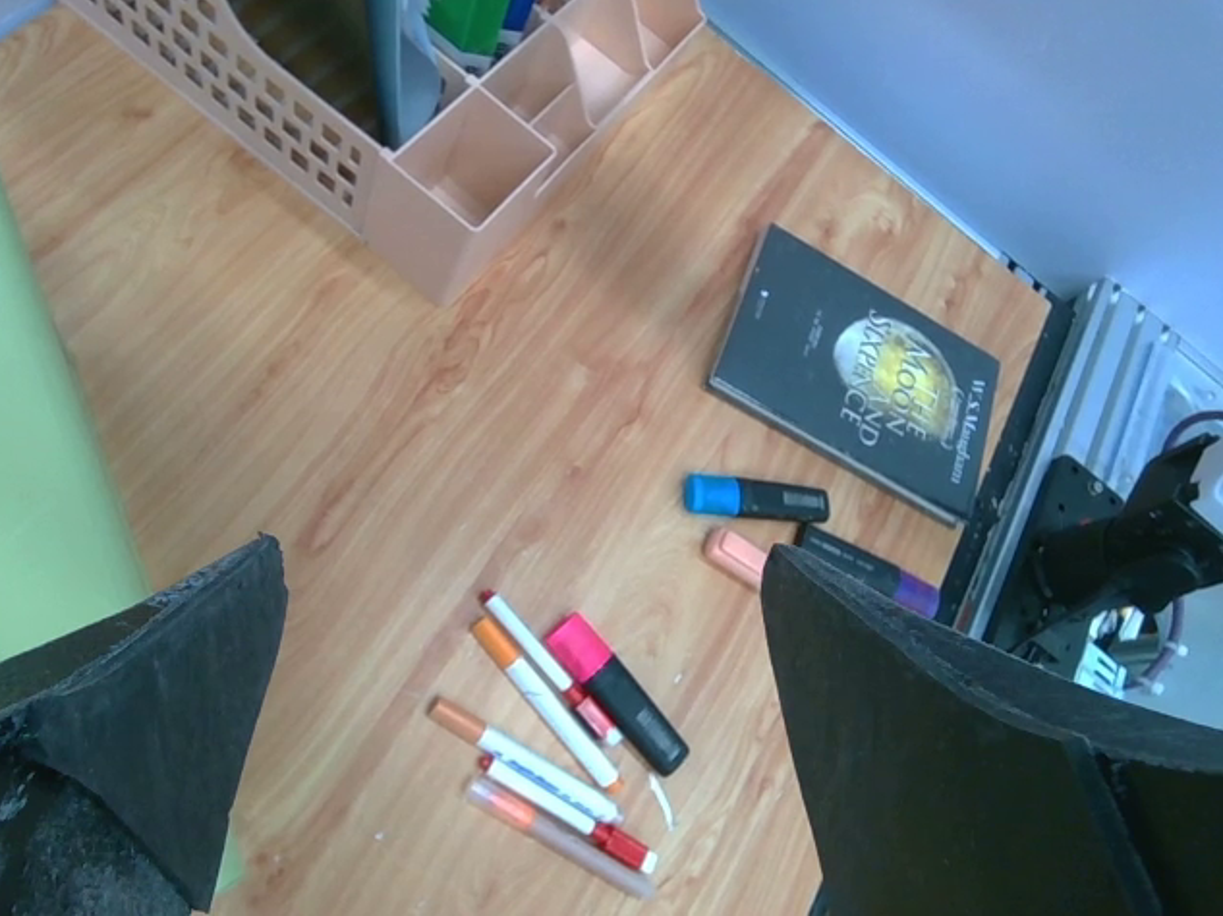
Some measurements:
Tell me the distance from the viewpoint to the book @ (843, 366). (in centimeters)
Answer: 60.3 cm
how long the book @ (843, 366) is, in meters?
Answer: 0.217 m
